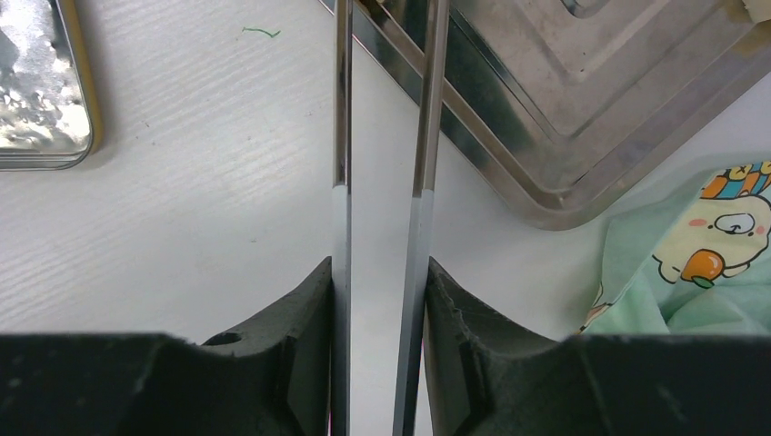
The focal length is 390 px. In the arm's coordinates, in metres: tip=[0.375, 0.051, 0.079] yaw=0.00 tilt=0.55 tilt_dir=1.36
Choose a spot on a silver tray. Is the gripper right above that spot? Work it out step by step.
Silver tray: at (590, 81)
Spot straight below the gripper: (363, 205)
Gap right in the image ≈ 0.118 m
Gap up in the image ≈ 0.065 m
Image right, in the arm's axes = (cos(yaw), sin(yaw)) = (cos(0.00), sin(0.00)) = (1.000, 0.000)
Image up, in the arm's axes = (-sin(yaw), cos(yaw)) = (0.000, 1.000)
Move = gap right × image right + gap up × image up = 0.118 × (1.000, 0.000) + 0.065 × (0.000, 1.000) = (0.118, 0.065) m
Target = tip + move = (0.375, 0.051) + (0.118, 0.065) = (0.493, 0.116) m
Distance to move = √(0.118² + 0.065²) = 0.135 m
Lined up (within 0.02 m)? 0.135 ≥ 0.02, so no
